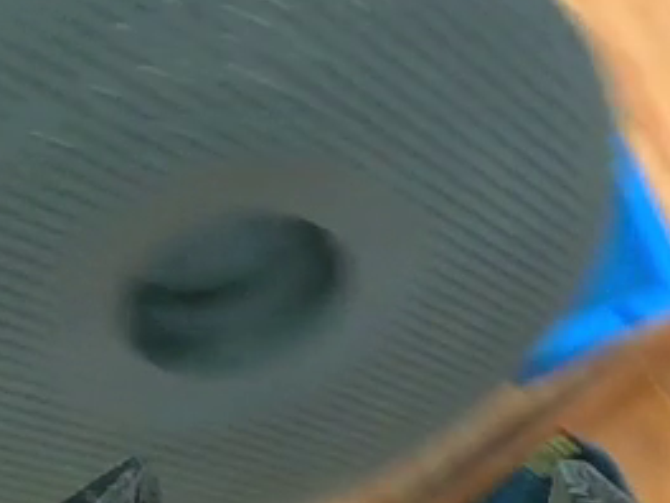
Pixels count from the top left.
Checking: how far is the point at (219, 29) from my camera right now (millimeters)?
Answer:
202 mm
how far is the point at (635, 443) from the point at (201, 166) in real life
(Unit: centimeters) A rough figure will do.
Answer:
40 cm
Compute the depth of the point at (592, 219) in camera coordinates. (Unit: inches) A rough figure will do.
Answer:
11 in
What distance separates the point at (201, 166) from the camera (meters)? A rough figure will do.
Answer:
0.22 m
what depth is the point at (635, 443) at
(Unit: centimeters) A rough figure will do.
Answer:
55 cm
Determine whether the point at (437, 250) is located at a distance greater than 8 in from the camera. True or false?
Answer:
true
